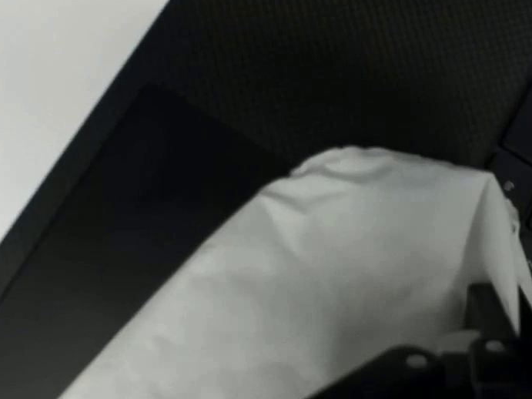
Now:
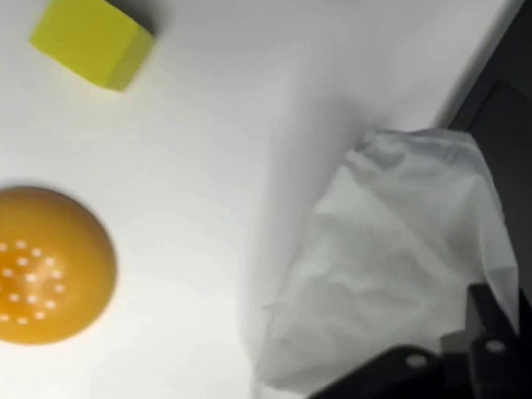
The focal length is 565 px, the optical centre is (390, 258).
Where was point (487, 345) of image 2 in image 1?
on the gripper
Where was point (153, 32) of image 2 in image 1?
out of view
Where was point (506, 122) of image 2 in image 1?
[167, 148]
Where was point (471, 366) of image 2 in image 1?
on the gripper
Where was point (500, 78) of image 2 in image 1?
[153, 81]
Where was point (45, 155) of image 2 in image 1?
out of view
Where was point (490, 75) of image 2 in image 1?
[135, 75]
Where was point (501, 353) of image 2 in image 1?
on the gripper
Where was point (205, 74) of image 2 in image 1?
out of view
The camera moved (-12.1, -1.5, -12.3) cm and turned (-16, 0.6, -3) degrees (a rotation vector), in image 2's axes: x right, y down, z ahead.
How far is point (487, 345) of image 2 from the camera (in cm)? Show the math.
In image 1: it moves with the camera, so can't triangulate
Estimated depth ≈ 12.7 cm
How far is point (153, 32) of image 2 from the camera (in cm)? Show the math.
In image 1: out of view, so can't triangulate
Estimated depth ≈ 24.4 cm
